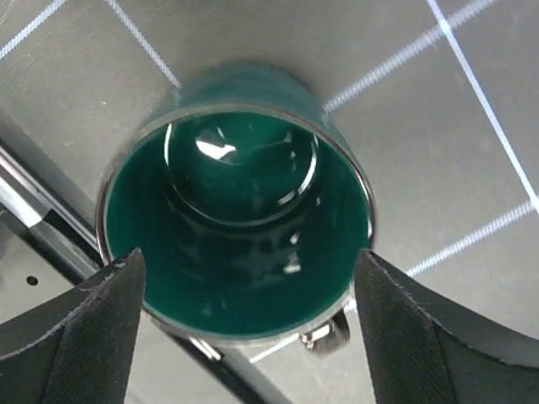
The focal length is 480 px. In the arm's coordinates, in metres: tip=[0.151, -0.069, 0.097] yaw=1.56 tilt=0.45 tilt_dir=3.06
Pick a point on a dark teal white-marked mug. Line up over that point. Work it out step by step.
Dark teal white-marked mug: pixel (239, 192)
Going straight down, the gripper lands at: (243, 169)
Offset right in the picture: about -0.003 m
Offset up in the picture: about -0.011 m
Picture right, in the arm's axes = (cos(yaw), sin(yaw)) = (cos(1.56), sin(1.56)) = (0.011, 1.000)
Picture up, in the arm's axes = (-sin(yaw), cos(yaw)) = (-1.000, 0.011)
Move = offset right * picture right + offset up * picture up = -0.003 * (0.011, 1.000) + (-0.011) * (-1.000, 0.011) = (0.011, -0.003) m
New position = tip + move = (0.151, -0.069) + (0.011, -0.003) = (0.162, -0.072) m
Distance to move = sqrt(0.011^2 + (-0.003)^2) = 0.011 m
Lined up already (within 0.02 m)? 0.011 < 0.02, so yes
